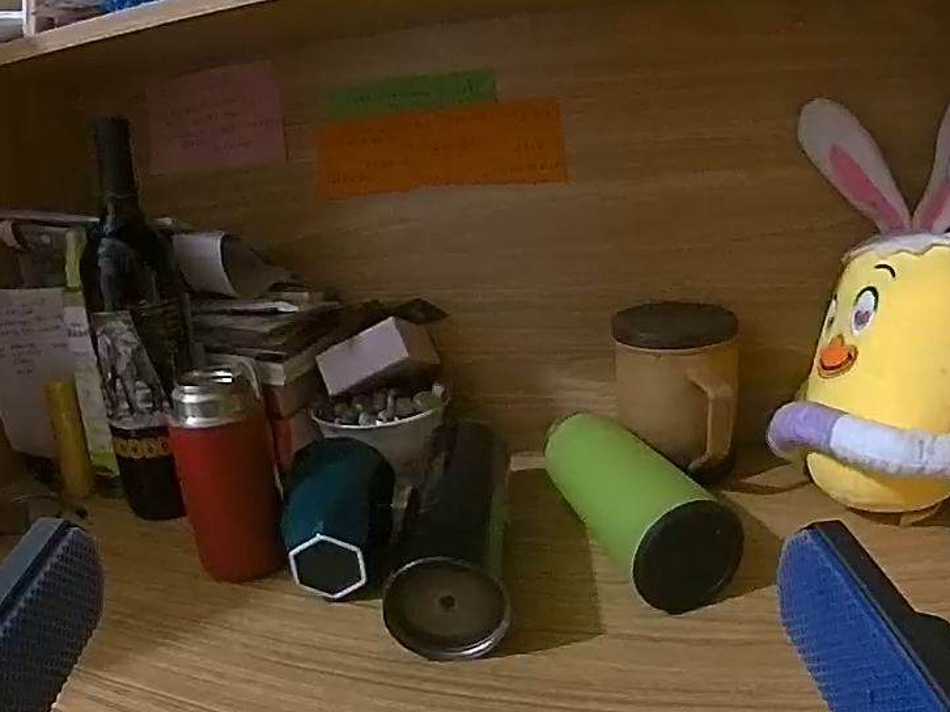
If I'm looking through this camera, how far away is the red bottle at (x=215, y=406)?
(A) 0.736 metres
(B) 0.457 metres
B
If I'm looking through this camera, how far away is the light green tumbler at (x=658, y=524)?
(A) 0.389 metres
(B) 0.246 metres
A
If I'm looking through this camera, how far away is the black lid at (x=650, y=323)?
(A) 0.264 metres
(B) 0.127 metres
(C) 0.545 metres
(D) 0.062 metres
C
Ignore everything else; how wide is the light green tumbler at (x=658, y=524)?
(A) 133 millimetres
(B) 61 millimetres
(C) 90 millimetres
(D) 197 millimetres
B
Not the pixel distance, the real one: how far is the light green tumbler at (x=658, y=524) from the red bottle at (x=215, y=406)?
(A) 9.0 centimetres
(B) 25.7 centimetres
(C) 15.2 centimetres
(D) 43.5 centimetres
B
